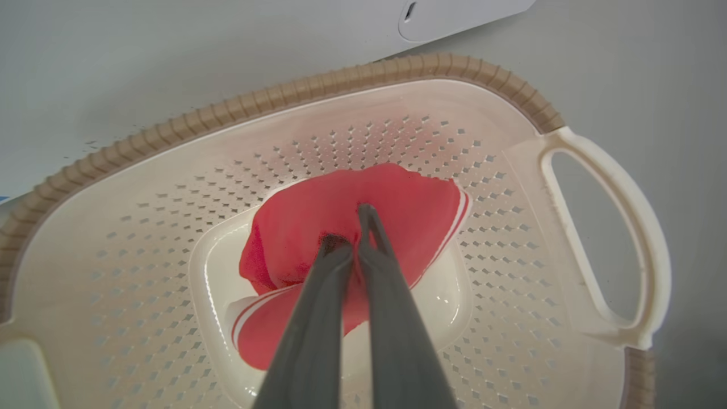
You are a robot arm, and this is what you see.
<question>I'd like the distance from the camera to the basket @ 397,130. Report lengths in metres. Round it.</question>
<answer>0.19</answer>
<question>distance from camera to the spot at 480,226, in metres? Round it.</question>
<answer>0.24</answer>
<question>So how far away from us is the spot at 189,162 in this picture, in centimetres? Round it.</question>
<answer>16</answer>
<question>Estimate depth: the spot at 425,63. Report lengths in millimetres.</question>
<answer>137</answer>
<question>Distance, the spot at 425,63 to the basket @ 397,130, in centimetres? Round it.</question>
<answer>6</answer>
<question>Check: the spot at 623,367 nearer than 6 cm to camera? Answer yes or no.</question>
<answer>No</answer>
